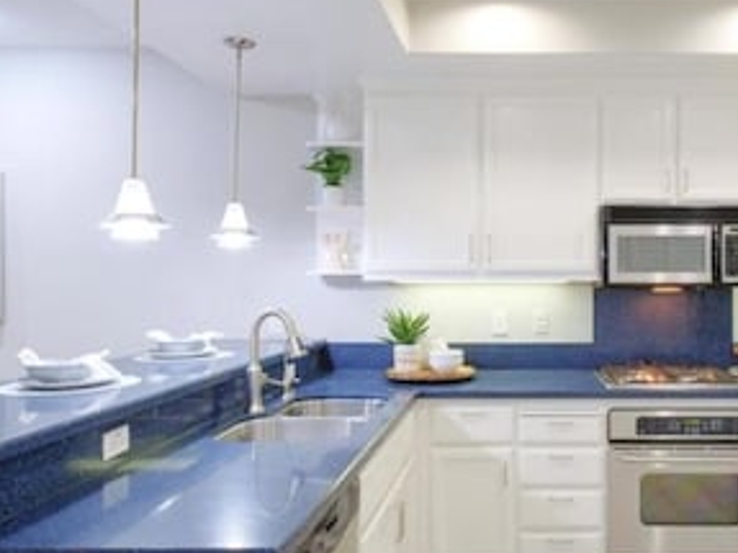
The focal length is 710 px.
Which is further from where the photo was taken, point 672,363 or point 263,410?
point 672,363

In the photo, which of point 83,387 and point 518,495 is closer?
point 83,387

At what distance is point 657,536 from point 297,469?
188 centimetres

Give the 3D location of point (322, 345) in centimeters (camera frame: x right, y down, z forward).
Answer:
(-21, 37, 388)

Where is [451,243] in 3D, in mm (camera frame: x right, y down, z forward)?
(423, -164, 3464)

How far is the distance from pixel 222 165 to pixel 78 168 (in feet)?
2.56

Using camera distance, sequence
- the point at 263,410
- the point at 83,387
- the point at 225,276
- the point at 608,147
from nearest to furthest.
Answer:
the point at 83,387
the point at 263,410
the point at 608,147
the point at 225,276

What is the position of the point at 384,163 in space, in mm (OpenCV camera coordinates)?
(101, -557, 3525)

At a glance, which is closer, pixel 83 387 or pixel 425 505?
pixel 83 387

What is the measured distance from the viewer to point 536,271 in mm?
3397

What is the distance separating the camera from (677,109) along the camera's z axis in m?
3.23

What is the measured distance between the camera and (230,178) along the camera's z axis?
4.03 m

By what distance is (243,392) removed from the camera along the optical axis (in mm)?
2777

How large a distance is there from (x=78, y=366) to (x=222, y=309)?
1.78 meters

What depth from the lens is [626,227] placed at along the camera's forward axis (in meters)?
3.21

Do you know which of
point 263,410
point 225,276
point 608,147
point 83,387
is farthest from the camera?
point 225,276

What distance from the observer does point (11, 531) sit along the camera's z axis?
1.57m

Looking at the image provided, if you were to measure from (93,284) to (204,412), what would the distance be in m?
2.01

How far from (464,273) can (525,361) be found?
643mm

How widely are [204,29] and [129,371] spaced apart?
131 centimetres

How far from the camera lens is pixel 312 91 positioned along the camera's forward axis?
3.80 metres

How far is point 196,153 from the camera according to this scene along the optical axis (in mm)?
4080

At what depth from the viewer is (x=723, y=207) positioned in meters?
3.15
